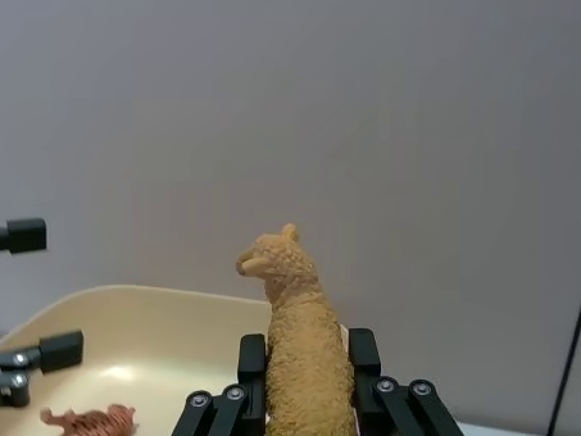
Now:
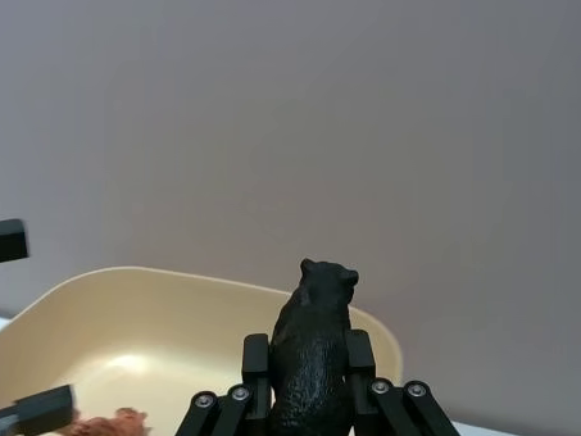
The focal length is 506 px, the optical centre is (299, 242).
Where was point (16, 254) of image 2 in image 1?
[36, 247]
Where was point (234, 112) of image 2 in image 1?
[212, 149]
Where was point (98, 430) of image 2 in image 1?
[94, 419]
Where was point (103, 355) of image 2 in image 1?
[97, 367]
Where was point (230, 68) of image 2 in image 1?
[208, 114]
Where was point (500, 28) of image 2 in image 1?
[413, 79]
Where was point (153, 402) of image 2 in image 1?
[142, 404]
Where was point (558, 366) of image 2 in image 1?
[491, 355]
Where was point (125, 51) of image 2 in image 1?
[123, 103]
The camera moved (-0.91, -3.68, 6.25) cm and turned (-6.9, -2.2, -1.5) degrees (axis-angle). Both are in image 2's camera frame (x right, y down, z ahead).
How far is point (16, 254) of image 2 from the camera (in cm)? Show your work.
In image 1: (36, 247)
Lens distortion: small
Corrected for the turn = (36, 247) rotated by (6.9, 2.2, 1.5) degrees = (59, 180)
Shift in y = 180 - 254 = -74 px
Pixels from centre = 180 - 242 = -62 px
Depth = (focal length · move down - pixels from centre · move ahead) / shift = (506 · (-3.68) - (-62) · 6.25) / (-74) = (-1862.08 - (-387.5)) / (-74) = -1474.58 / (-74) = 19.9 cm
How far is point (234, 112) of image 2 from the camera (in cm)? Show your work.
In image 1: (212, 149)
Lens distortion: small
Corrected for the turn = (212, 149) rotated by (6.9, 2.2, 1.5) degrees = (233, 83)
Shift in y = 83 - 112 = -29 px
Pixels from centre = 83 - 242 = -159 px
Depth = (focal length · move down - pixels from centre · move ahead) / shift = (506 · (-3.68) - (-159) · 6.25) / (-29) = (-1862.08 - (-993.75)) / (-29) = -868.33 / (-29) = 29.9 cm
